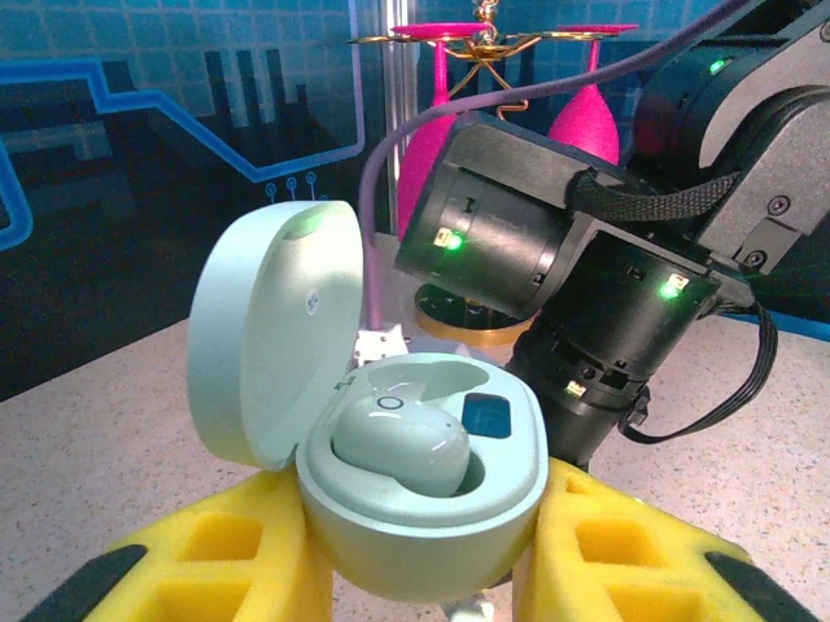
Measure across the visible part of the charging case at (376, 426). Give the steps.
Physical size ≈ 5.9 cm
Edge pixels: (209, 257), (513, 565)
Size in the image = √((513 - 209)² + (565 - 257)²) = 433 px
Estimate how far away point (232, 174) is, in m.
0.64
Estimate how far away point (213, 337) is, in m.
0.06
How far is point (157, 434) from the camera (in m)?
0.44
